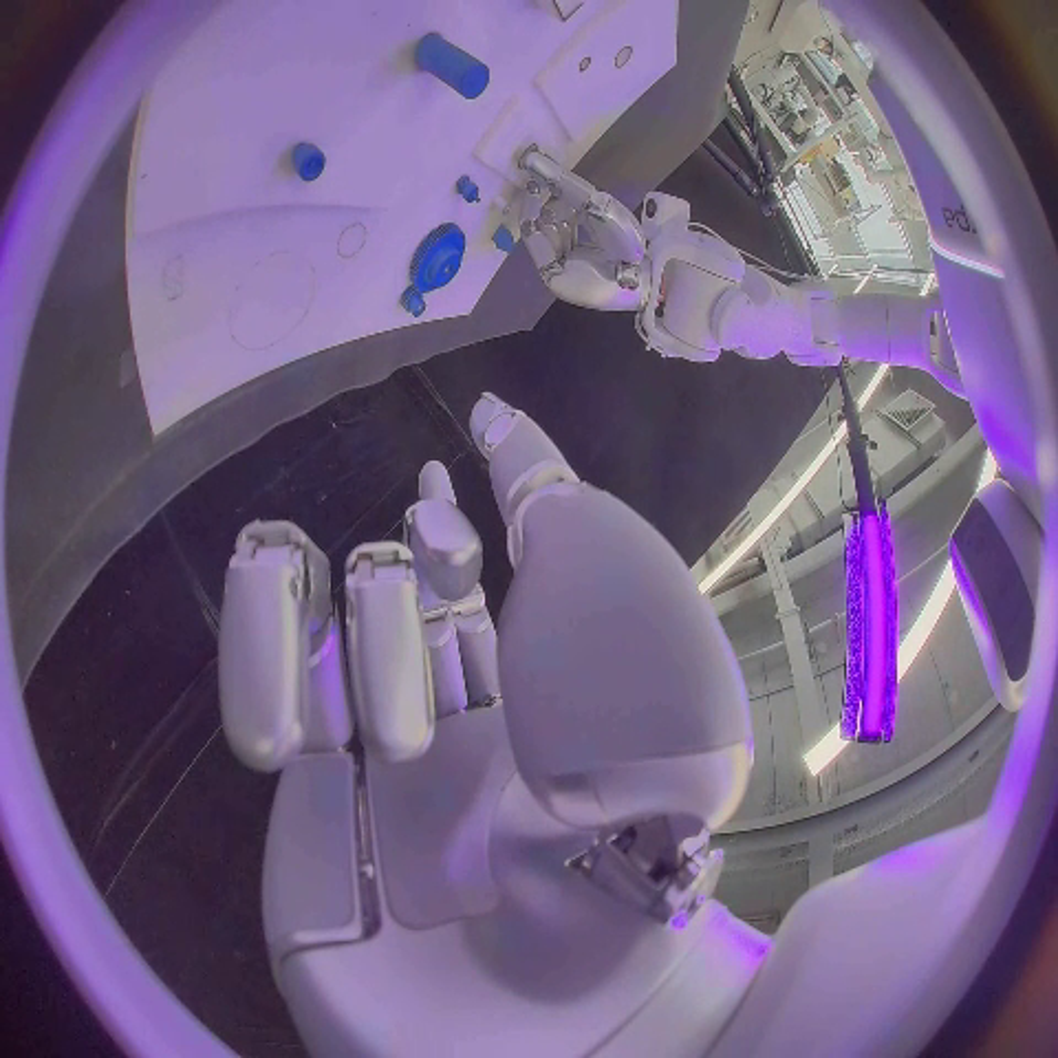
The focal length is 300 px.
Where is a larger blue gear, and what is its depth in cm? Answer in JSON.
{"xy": [439, 254], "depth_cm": 21.7}
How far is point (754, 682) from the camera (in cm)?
202.3
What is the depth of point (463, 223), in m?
0.225
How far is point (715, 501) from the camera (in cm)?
110.2
